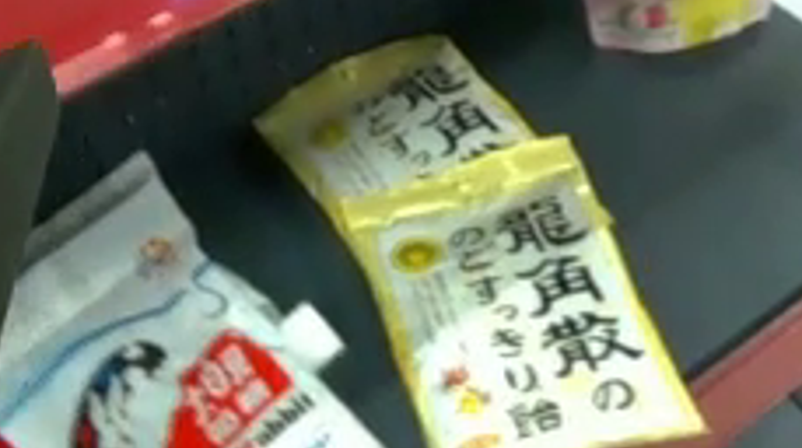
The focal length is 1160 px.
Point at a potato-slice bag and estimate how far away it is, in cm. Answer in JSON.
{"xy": [534, 362], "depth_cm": 57.2}
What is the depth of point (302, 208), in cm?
67.7
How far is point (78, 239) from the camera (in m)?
0.60
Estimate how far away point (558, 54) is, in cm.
74.6
